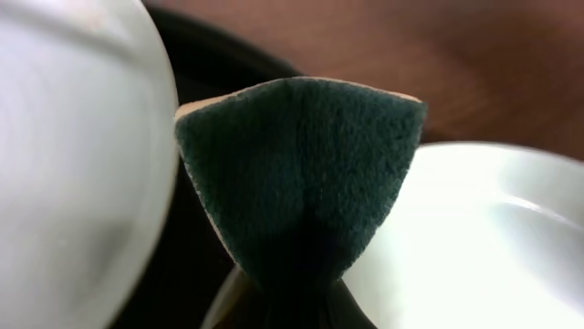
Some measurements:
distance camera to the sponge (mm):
69
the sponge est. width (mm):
48
